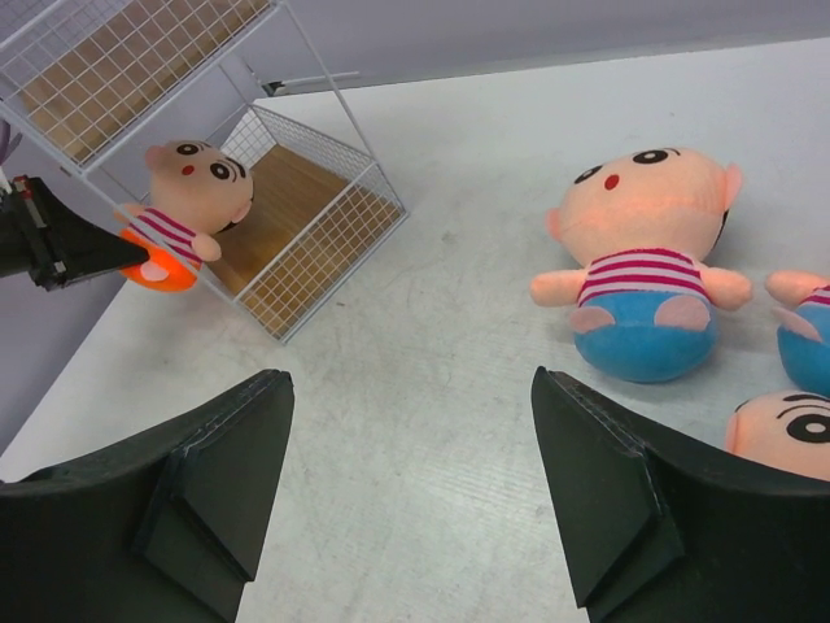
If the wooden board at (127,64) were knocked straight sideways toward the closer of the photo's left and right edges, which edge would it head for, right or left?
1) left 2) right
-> 1) left
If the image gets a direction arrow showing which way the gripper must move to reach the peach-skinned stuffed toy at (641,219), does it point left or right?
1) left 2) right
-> 2) right
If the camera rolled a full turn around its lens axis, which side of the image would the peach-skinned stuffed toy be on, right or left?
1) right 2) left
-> 1) right
